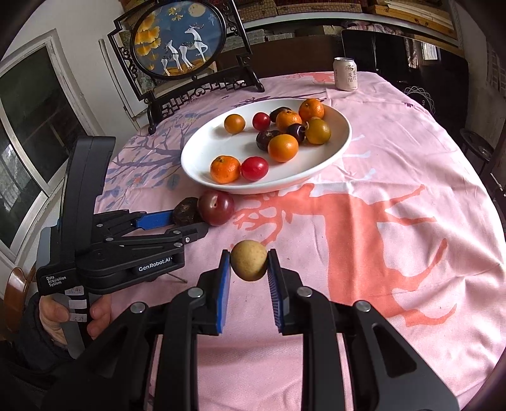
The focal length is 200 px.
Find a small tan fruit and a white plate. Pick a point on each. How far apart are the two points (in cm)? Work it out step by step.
Small tan fruit: at (248, 256), depth ≈ 10.7 cm
White plate: at (211, 142), depth ≈ 33.3 cm
Gap across the image ≈ 16.0 cm
Depth gap = 33.3 − 10.7 = 22.6 cm
Distance = √(gap across the image² + depth gap²) = √(16.0² + 22.6²) = 27.7 cm
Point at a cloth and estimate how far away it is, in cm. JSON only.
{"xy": [398, 227], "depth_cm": 15.0}
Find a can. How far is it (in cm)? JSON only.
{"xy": [345, 67], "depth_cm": 35.6}
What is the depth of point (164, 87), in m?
1.251
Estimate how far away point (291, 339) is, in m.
0.120
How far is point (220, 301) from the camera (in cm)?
7.5
